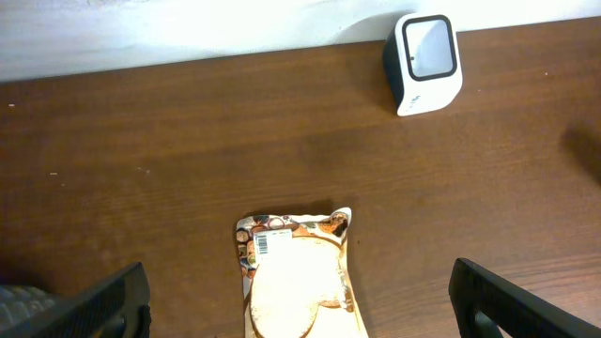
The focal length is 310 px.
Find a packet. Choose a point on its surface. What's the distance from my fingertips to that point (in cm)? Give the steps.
Where the fingertips would meet: pixel (298, 277), depth ≈ 9.5 cm
Packet: pixel (299, 297), depth ≈ 37.4 cm
Ahead = object depth - fingertip depth = 37.4 - 9.5 = 27.9 cm
Right of the fingertips ≈ -0.2 cm
Down from the fingertips ≈ 12.3 cm
Total distance = √(ahead² + right² + down²) = √(27.9² + (-0.2)² + 12.3²) = 30.5 cm
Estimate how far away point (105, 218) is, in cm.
40.5
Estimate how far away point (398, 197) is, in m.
0.440
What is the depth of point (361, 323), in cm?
37.1
